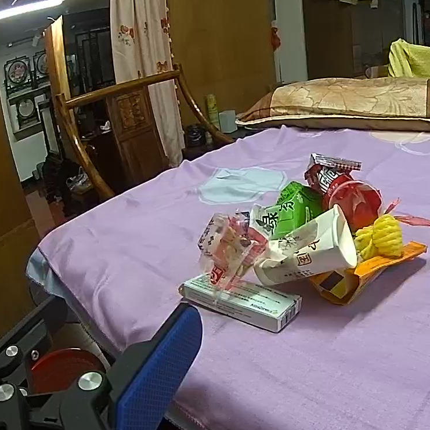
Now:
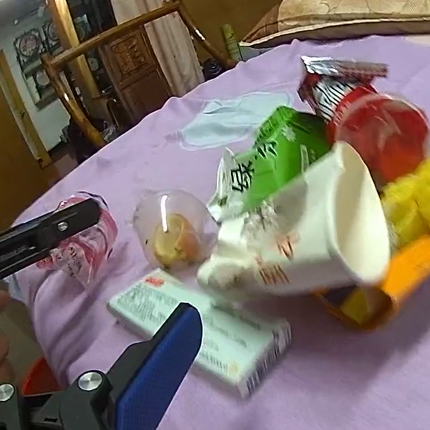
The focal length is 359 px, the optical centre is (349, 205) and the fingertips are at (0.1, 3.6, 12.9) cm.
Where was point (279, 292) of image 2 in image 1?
[304, 272]
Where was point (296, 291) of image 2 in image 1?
[312, 273]
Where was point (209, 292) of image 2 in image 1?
[259, 274]
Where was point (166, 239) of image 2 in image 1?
[220, 252]
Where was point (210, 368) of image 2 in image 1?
[261, 312]
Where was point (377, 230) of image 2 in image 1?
[352, 249]
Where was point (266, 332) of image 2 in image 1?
[290, 299]
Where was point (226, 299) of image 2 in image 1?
[269, 279]
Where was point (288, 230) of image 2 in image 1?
[311, 241]
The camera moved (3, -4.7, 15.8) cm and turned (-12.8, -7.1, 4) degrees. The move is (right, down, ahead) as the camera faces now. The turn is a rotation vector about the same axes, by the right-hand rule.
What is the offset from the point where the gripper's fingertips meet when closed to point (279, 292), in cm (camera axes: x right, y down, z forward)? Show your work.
In image 1: (304, 272)
Lens distortion: small
Without the rotation = (304, 272) rotated by (12.8, 7.1, -4) degrees = (351, 192)
Parallax in y = 192 - 292 = -100 px
Pixels from centre = 192 - 205 = -13 px
Depth = (focal length * move down - pixels from centre * move ahead) / parallax = (359 * (-4.7) - (-13) * 15.8) / (-100) = (-1687.3 - (-205.4)) / (-100) = -1481.9 / (-100) = 14.8 cm
Right of the camera: about -3.0 cm
Down from the camera: about 3.7 cm
From the fingertips = (right, down, depth) - fingertips = (-3.0, 3.7, 14.8) - (0.1, 3.6, 12.9) = (-3.1, 0.1, 1.9) cm
Would the fingertips close on that exact spot? no
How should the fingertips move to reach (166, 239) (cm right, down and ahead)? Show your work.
In image 1: (220, 252)
Lens distortion: too large to triangulate
Estimated depth: about 21.7 cm
Right of the camera: about -12.2 cm
Down from the camera: about 2.3 cm
From the fingertips = (right, down, depth) - fingertips = (-12.2, 2.3, 21.7) - (0.1, 3.6, 12.9) = (-12.3, -1.3, 8.8) cm
Would the fingertips close on that exact spot? no
